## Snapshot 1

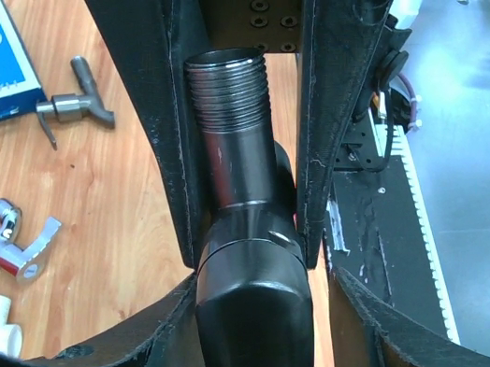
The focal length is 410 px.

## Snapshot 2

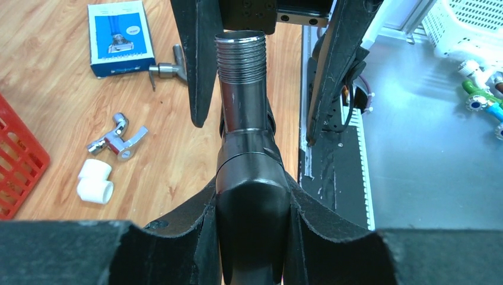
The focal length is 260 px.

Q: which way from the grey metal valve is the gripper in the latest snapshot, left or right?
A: right
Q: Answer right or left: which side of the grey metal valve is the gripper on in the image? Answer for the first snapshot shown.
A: right
